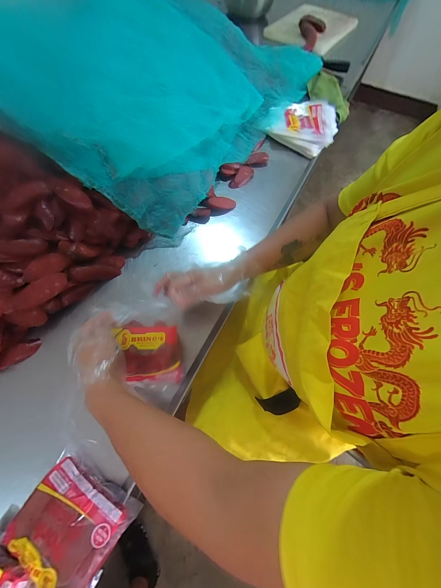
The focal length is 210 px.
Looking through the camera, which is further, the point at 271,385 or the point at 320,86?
the point at 320,86

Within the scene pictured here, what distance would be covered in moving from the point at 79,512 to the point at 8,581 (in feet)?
0.312

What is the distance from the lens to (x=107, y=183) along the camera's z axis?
414 mm

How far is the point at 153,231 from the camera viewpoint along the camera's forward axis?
1.569 ft

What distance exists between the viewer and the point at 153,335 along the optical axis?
13.71 inches

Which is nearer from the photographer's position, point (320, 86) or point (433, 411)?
point (433, 411)

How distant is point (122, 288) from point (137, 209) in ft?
0.553

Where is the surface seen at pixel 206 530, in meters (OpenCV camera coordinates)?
(-0.011, 0.194, 0.174)

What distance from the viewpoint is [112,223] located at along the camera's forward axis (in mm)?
432

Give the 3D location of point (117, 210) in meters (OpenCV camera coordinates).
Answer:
(-0.210, -0.169, 0.432)

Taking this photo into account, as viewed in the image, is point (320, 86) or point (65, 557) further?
point (320, 86)

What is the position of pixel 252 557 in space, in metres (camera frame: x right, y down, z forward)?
(0.024, 0.200, 0.162)

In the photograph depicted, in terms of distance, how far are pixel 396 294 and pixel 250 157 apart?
0.594 metres

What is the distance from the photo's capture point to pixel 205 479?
202mm

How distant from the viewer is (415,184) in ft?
0.632

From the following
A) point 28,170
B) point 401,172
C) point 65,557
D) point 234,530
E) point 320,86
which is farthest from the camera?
point 320,86

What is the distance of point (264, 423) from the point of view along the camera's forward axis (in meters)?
0.395

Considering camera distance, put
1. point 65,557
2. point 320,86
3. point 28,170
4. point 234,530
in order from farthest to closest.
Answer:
point 320,86 → point 28,170 → point 65,557 → point 234,530

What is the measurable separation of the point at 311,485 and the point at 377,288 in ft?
0.551

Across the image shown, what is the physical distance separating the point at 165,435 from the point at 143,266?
34.2 centimetres

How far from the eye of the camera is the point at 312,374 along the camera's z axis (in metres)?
0.212

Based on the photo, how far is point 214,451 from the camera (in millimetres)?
229

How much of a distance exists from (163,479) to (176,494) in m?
0.018
